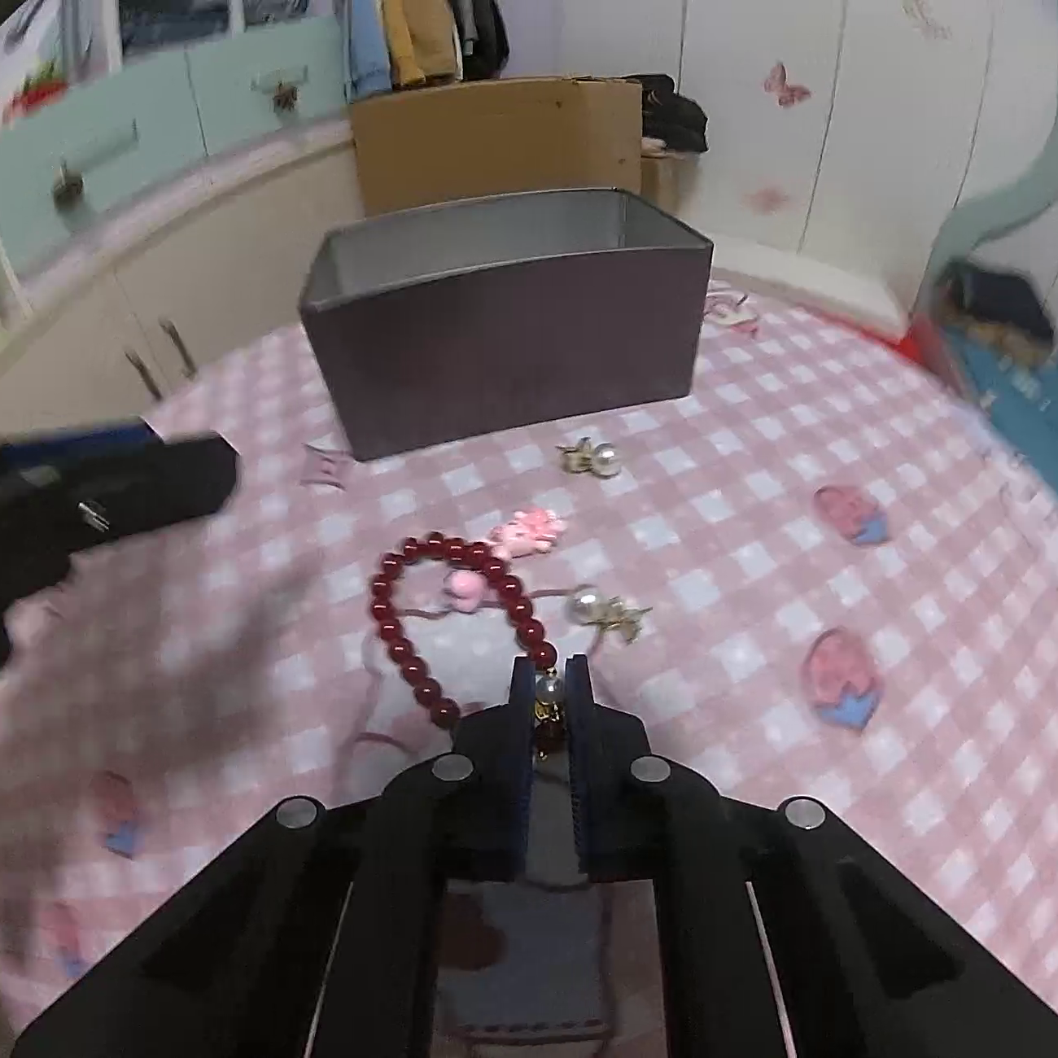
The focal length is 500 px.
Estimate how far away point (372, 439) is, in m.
0.18
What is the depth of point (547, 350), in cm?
16.8
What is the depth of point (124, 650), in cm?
13.5
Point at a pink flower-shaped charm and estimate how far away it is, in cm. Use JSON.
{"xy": [532, 531], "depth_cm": 15.7}
